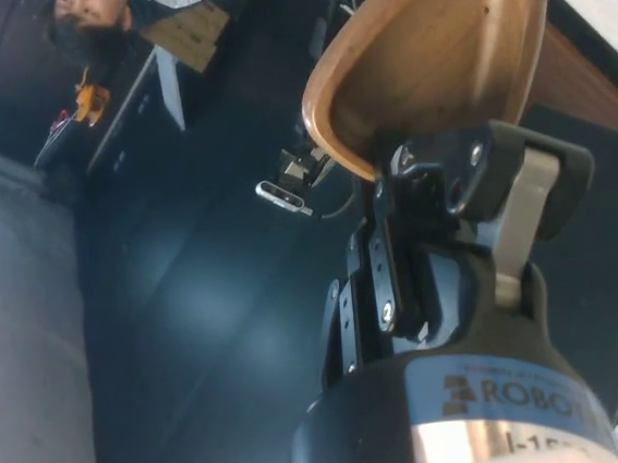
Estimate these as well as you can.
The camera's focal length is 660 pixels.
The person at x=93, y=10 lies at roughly 1629 millimetres from the camera.
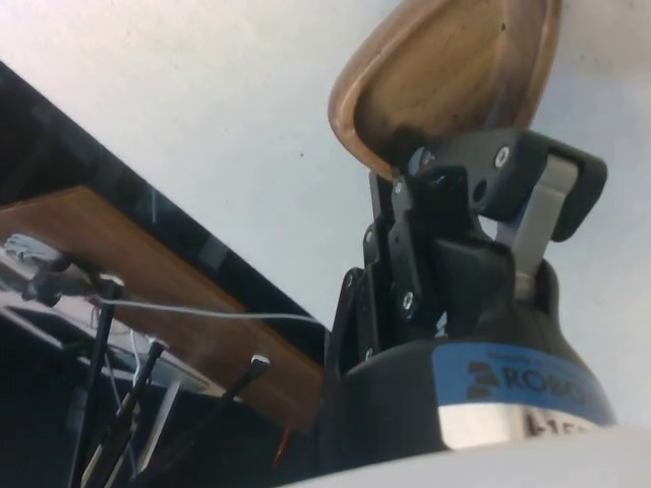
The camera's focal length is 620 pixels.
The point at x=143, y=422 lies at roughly 1413 millimetres from the camera.
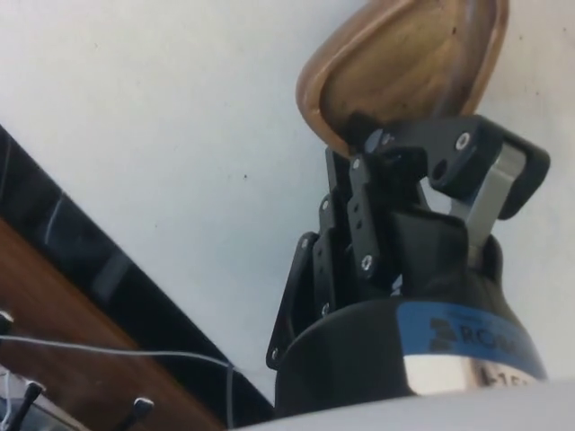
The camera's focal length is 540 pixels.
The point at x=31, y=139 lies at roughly 421 millimetres from the camera.
